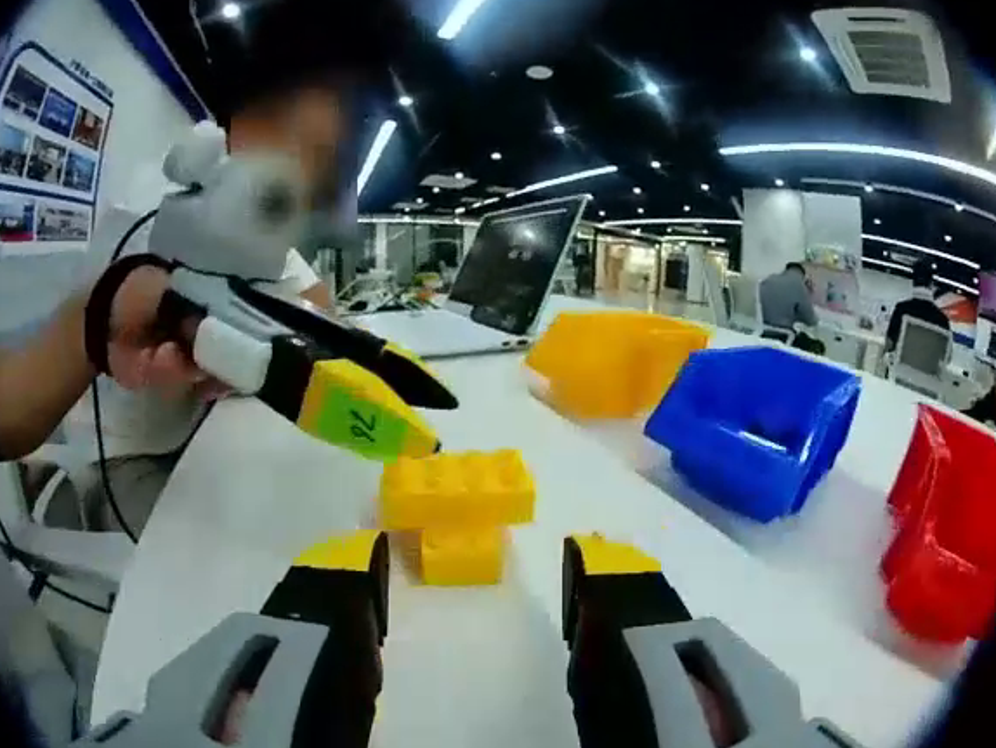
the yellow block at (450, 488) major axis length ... 0.06 metres.
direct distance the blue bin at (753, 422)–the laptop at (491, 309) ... 0.45 metres.
